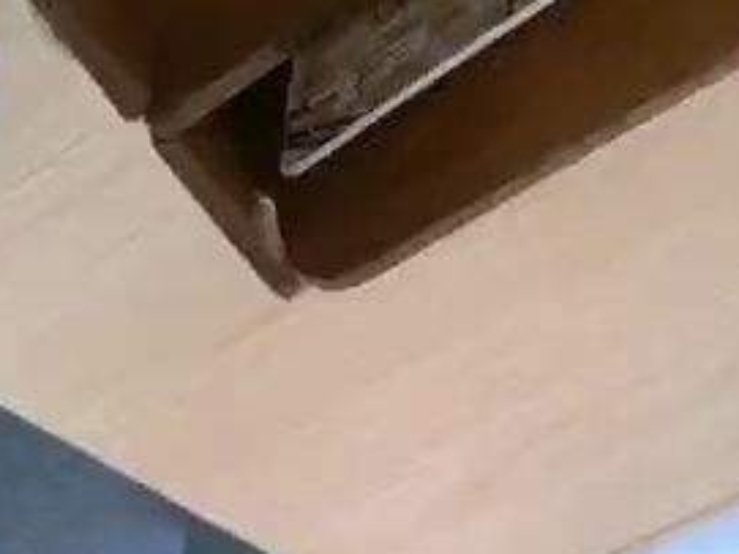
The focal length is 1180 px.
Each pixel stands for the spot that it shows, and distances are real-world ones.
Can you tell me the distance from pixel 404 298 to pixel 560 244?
55mm

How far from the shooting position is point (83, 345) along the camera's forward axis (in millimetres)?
382

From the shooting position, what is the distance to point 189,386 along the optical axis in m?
0.41

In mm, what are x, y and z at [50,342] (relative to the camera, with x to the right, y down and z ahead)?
(-103, 22, 378)

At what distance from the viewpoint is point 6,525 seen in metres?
1.89

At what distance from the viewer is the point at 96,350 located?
0.39 m

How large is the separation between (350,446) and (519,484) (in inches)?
3.92

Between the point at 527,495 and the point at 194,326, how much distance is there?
215 millimetres

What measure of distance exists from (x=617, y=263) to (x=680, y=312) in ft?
0.16

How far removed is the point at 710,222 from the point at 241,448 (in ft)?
0.62

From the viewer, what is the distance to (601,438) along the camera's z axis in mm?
514

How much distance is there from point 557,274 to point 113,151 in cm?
16.3

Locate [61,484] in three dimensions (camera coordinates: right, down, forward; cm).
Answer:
(-48.6, 32.8, 182.7)

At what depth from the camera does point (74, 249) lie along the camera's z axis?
0.35 m

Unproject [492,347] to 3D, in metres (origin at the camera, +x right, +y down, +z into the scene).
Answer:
(0.045, 0.027, 0.439)

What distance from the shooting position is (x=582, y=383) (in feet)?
1.55

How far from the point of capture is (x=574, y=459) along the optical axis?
0.52m

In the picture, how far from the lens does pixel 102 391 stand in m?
0.40
